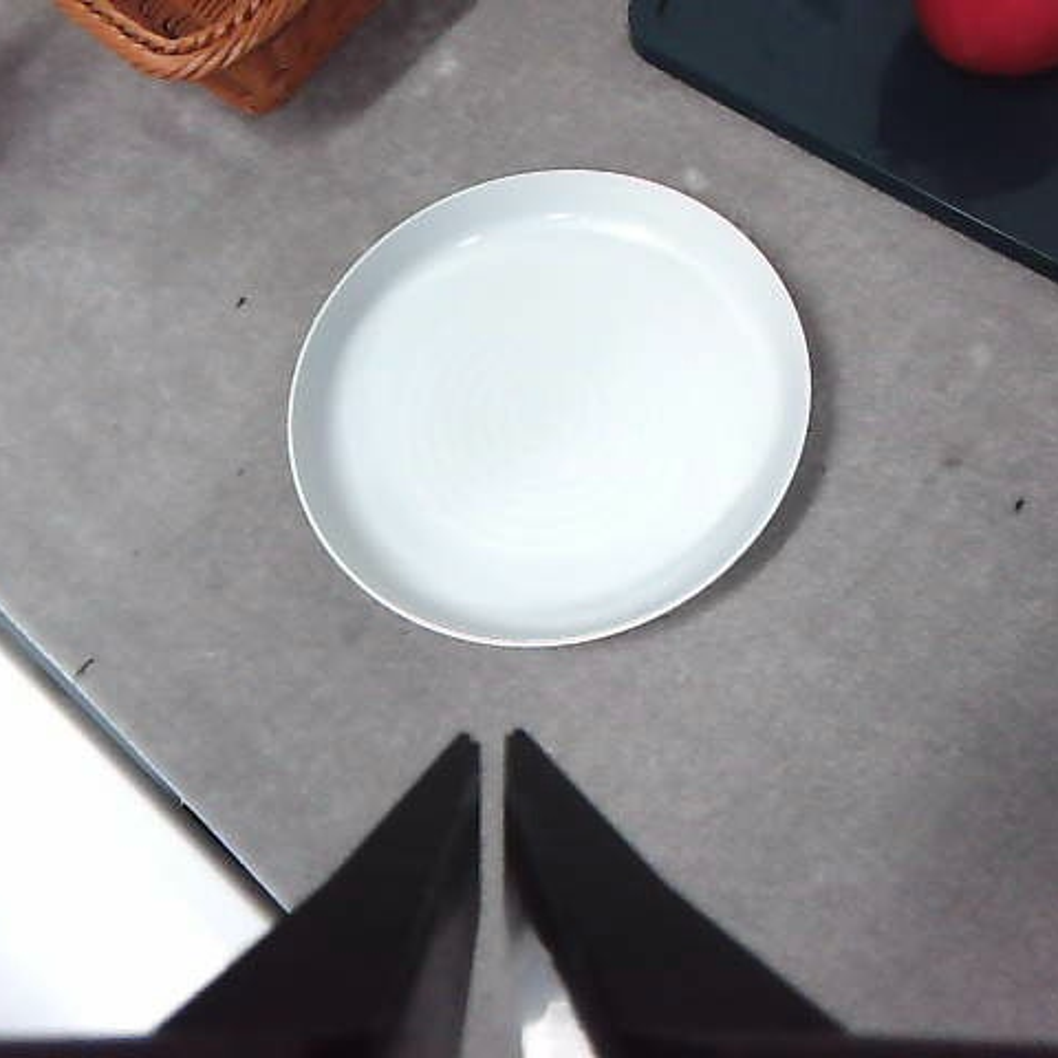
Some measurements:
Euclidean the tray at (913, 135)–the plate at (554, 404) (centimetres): 16.6
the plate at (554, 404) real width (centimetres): 18.6
